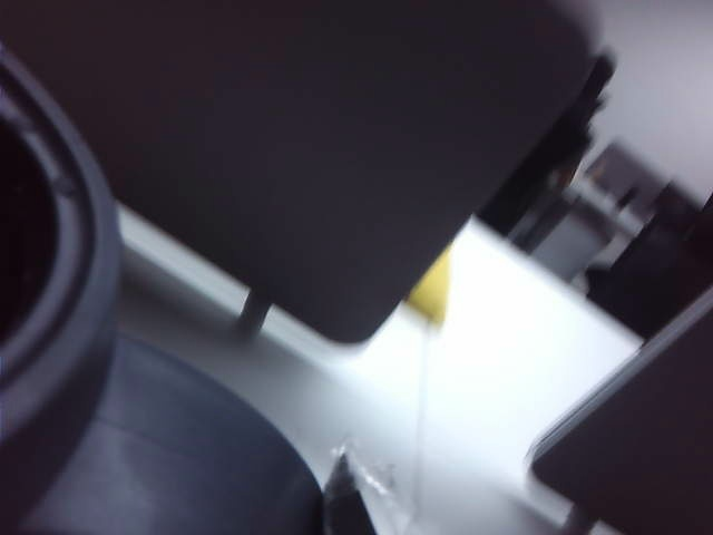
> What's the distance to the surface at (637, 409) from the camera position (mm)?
around 456 millimetres
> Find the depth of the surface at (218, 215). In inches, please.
around 17.1 inches
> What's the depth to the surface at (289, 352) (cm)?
around 48.4 centimetres
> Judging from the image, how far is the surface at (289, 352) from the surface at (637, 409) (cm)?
around 32.1 centimetres
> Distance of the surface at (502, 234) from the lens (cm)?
around 321.0 centimetres
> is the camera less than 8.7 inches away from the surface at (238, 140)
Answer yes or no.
no
